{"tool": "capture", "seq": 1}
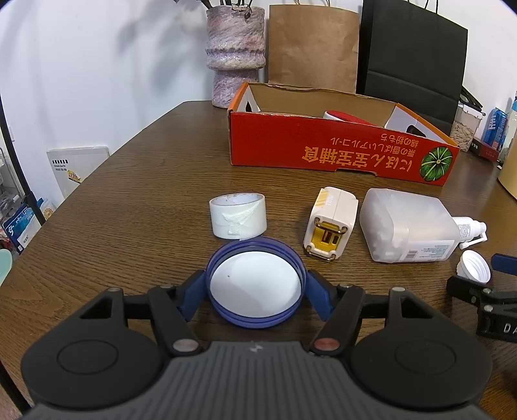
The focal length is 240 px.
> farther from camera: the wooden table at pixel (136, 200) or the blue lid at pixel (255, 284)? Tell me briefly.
The wooden table is the farther one.
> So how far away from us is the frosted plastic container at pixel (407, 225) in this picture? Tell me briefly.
Maybe 0.160 m.
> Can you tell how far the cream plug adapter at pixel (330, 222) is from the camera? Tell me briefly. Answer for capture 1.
Estimated at 0.163 m.
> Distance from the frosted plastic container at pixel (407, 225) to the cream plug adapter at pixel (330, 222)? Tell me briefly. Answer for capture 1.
The distance is about 0.064 m.
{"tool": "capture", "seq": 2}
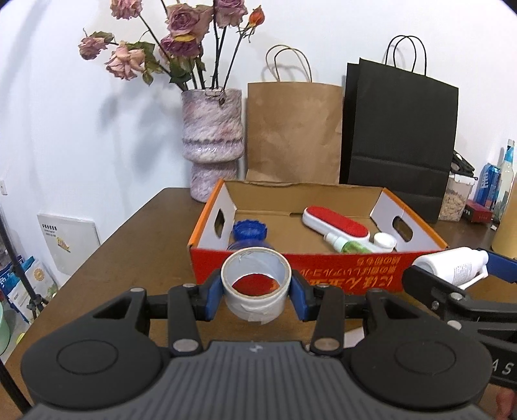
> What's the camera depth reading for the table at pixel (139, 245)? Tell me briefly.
The camera is 0.362 m from the table at pixel (139, 245).
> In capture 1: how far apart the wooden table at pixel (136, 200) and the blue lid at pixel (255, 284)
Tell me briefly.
My estimate is 0.167 m.
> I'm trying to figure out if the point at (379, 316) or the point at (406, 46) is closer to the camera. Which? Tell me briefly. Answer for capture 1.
That's the point at (379, 316).
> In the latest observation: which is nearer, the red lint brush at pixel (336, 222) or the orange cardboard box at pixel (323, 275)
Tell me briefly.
The orange cardboard box is closer.
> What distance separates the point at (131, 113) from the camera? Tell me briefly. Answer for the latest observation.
Its depth is about 0.548 m.
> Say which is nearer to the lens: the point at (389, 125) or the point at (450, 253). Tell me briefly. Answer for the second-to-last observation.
The point at (450, 253) is nearer.
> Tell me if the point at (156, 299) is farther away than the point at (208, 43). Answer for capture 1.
No
